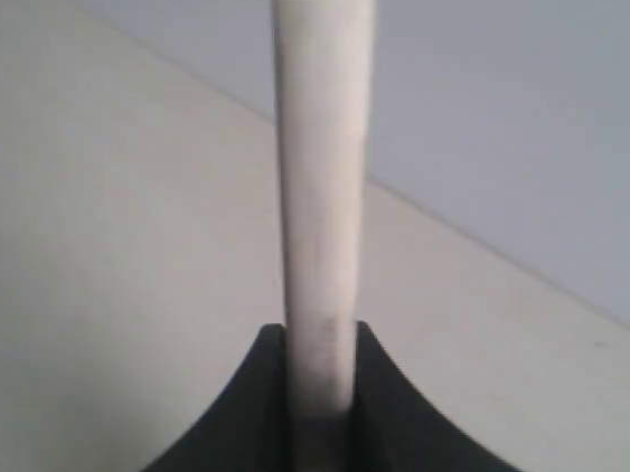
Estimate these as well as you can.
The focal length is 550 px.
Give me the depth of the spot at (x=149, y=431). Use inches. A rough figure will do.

12 inches.

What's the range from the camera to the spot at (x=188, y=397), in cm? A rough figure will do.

31 centimeters.

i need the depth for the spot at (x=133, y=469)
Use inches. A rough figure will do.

11 inches.

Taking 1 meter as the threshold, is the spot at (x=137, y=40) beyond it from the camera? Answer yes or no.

No.

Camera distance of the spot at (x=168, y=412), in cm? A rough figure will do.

30 centimeters.

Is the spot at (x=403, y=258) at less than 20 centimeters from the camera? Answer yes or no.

No.

